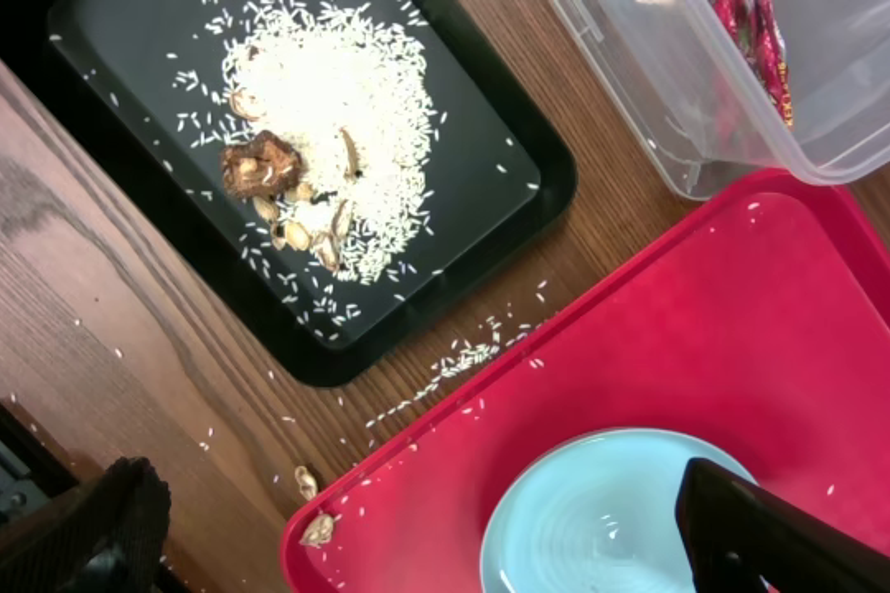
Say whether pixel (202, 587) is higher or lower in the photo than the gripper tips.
lower
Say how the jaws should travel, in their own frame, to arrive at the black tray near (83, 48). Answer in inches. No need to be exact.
left: 7 in, up: 3 in, forward: 10 in
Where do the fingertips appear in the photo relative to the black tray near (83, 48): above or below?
below
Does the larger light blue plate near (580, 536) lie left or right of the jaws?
right
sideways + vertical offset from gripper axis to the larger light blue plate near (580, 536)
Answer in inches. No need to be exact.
right: 4 in, down: 9 in
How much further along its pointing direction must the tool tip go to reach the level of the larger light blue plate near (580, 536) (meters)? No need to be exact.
0.18 m
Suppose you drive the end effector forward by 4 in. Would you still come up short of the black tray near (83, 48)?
yes
